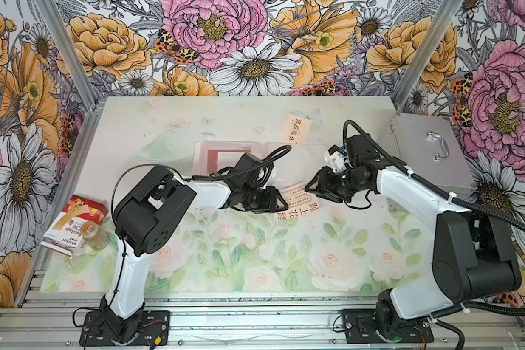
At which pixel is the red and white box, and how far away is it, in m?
(63, 235), 0.855 m
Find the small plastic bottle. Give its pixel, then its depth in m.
(92, 236), 0.808 m
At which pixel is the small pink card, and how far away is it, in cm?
(295, 129), 115.5 cm
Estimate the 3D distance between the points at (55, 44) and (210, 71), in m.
0.511
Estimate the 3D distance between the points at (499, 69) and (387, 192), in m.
0.492
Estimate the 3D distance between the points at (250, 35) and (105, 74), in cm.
55.4
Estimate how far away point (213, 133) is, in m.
1.146
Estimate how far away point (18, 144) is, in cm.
85.5
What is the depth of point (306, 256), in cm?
86.3
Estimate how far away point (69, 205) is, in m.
0.918
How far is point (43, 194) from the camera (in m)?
0.969
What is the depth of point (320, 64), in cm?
116.4
